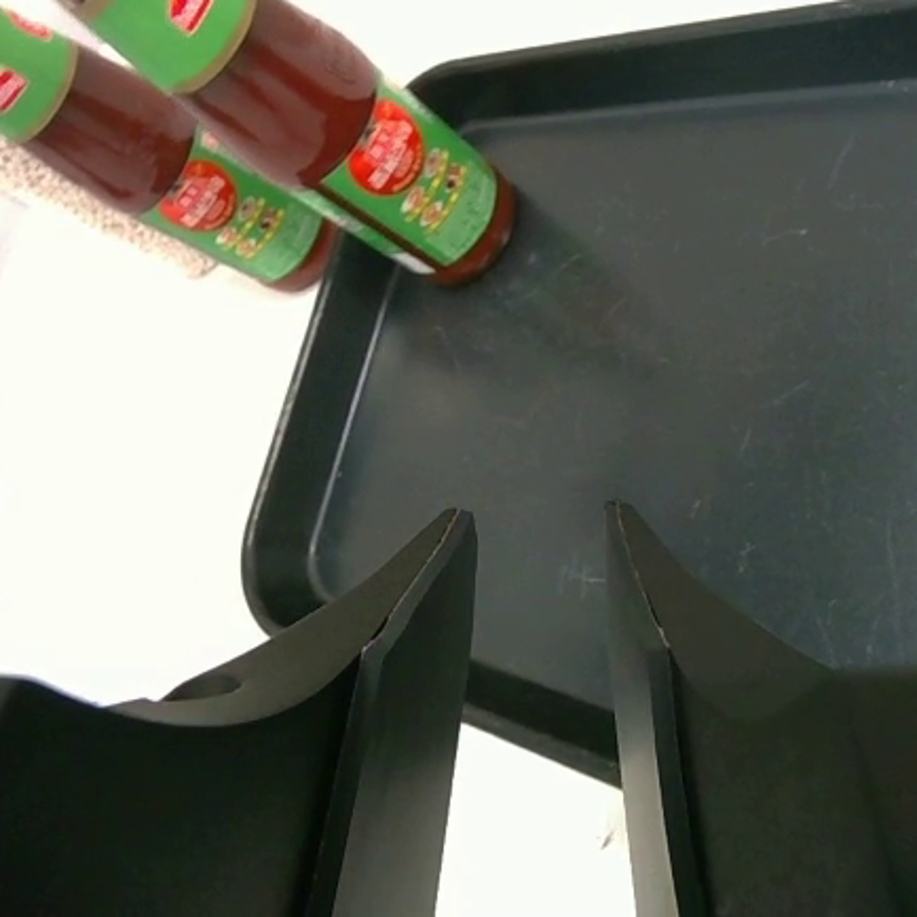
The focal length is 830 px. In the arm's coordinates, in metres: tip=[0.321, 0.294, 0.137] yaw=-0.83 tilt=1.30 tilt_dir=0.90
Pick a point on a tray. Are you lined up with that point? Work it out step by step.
Tray: at (861, 294)
Going straight down, the gripper lands at: (756, 609)
Error right in the image ~ 0.043 m
Error up in the image ~ 0.089 m
Image right, in the arm's axes = (cos(yaw), sin(yaw)) = (cos(-0.83), sin(-0.83)) = (0.675, -0.738)
Image up, in the arm's axes = (-sin(yaw), cos(yaw)) = (0.738, 0.675)
Move = error right * image right + error up * image up = 0.043 * (0.675, -0.738) + 0.089 * (0.738, 0.675) = (0.095, 0.028) m
Goal = tip + move = (0.321, 0.294) + (0.095, 0.028) = (0.416, 0.322) m
Distance to move = sqrt(0.095**2 + 0.028**2) = 0.099 m
Lined up (within 0.02 m)? 0.099 >= 0.02, so no
